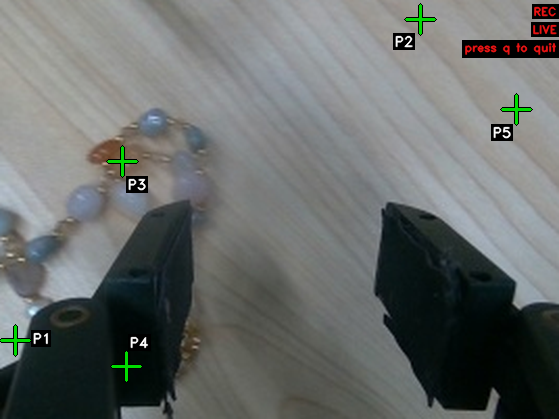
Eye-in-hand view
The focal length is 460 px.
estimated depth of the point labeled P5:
15.8 centimetres
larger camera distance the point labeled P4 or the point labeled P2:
The point labeled P2
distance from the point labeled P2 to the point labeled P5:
4.4 centimetres
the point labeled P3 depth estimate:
13.0 centimetres
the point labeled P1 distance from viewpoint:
11.7 centimetres
